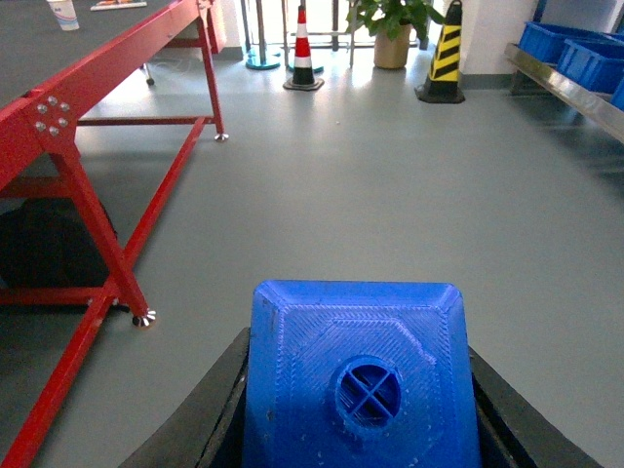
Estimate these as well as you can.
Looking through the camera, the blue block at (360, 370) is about 6.8 cm away.
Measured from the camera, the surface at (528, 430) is 6.3 cm away.
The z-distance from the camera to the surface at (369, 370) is 6.9 cm.
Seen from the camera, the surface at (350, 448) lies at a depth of 6.7 cm.
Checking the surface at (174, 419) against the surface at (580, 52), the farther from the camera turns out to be the surface at (580, 52).
